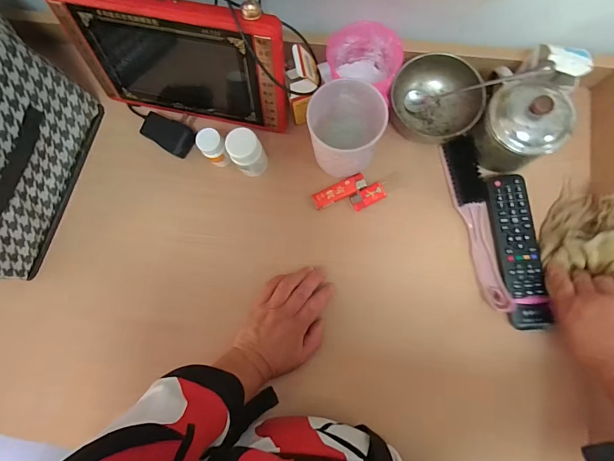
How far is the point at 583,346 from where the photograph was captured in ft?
1.182

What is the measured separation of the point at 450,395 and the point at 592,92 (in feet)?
1.491

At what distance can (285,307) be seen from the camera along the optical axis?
17.41 inches

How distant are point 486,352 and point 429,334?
0.069 metres

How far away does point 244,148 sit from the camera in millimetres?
441

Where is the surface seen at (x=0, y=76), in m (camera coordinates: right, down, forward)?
(-0.352, -0.177, 0.400)

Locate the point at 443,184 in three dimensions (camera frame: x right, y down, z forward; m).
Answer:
(0.187, -0.063, 0.479)

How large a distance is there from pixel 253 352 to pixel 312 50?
15.37 inches

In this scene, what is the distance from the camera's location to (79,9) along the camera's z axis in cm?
39.1

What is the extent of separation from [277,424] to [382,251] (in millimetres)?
250

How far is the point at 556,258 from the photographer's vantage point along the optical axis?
1.453 ft

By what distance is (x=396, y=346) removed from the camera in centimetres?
46.9

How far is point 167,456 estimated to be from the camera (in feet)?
0.949

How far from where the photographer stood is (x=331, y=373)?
0.462 metres

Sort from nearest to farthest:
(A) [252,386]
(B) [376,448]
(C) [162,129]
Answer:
(B) [376,448]
(A) [252,386]
(C) [162,129]

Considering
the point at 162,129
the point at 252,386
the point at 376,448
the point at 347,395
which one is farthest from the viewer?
the point at 162,129

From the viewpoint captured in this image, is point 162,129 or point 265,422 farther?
point 162,129

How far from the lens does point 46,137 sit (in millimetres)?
466

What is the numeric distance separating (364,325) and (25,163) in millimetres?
485

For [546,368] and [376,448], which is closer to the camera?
[376,448]

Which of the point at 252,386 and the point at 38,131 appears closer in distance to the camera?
the point at 252,386

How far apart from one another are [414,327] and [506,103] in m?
0.296

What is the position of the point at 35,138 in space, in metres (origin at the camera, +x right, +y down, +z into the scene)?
(-0.351, -0.119, 0.453)
